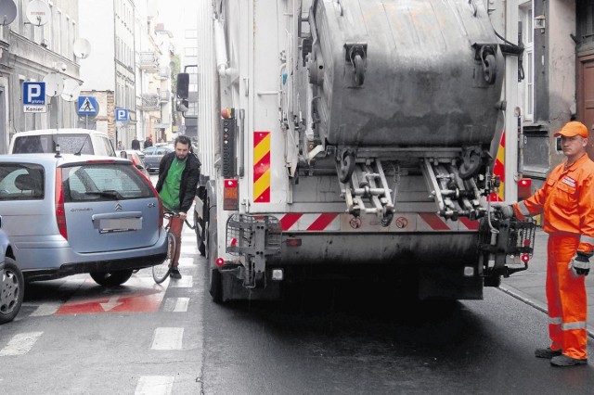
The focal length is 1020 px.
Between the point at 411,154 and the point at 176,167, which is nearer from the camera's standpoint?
the point at 411,154

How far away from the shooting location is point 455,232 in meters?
7.80

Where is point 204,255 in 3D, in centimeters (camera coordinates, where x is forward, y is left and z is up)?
(1398, 127, -80)

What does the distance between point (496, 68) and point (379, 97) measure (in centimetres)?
80

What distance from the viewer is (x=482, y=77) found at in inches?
268

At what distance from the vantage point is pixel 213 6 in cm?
969

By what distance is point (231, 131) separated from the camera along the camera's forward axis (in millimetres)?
7879

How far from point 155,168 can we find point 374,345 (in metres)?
40.4

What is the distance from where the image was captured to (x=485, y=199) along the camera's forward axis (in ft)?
25.2

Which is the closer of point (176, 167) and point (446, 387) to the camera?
point (446, 387)

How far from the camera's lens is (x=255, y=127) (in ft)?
25.3

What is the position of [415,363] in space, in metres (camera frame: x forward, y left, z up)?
(7.29, -0.85, -1.19)

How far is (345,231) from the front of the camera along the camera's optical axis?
7.71 m

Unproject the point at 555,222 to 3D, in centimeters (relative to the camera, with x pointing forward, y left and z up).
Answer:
(744, -189, -18)

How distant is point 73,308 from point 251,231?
303 cm

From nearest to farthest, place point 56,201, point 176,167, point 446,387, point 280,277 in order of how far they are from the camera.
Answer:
point 446,387, point 280,277, point 56,201, point 176,167

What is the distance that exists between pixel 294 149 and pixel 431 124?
115 cm

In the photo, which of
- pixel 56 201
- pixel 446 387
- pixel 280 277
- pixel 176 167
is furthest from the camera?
pixel 176 167

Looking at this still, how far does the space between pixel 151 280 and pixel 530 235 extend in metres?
5.33

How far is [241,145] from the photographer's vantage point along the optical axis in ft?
25.3

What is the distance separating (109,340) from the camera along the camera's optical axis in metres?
8.18

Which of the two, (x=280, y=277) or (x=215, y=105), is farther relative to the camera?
(x=215, y=105)

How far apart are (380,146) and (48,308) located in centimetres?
433
